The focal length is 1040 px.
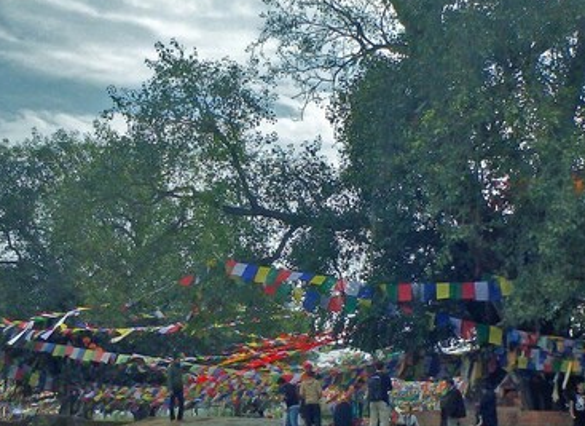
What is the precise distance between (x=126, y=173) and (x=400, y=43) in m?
5.92

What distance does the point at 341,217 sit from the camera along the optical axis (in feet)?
69.0

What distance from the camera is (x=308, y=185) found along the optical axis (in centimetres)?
2174

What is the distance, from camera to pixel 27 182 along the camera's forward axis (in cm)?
3765

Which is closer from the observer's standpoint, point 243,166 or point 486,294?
point 486,294

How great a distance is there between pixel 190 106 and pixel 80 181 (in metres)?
3.38

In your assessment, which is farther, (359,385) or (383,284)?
(359,385)

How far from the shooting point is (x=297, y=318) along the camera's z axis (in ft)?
93.8

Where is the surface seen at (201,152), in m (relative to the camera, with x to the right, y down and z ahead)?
(-1.81, -1.20, 20.78)

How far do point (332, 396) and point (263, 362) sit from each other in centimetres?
203

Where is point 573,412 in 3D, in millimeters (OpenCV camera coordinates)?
(5669, 4028, 20886)

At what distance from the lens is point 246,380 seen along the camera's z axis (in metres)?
23.8

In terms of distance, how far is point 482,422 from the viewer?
17.3m

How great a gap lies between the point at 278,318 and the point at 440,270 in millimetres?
9855

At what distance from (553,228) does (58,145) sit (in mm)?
26090

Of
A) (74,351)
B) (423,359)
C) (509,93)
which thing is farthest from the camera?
(74,351)

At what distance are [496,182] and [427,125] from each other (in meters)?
1.80

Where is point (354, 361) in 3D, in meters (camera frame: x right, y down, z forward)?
(1.39, 3.33, 23.22)

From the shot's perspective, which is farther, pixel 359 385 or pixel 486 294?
pixel 359 385

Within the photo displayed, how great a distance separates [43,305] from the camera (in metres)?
35.1

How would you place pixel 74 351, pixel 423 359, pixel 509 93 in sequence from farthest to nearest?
pixel 74 351 > pixel 423 359 > pixel 509 93

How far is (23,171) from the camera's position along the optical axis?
123ft

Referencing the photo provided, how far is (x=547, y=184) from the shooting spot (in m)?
15.7
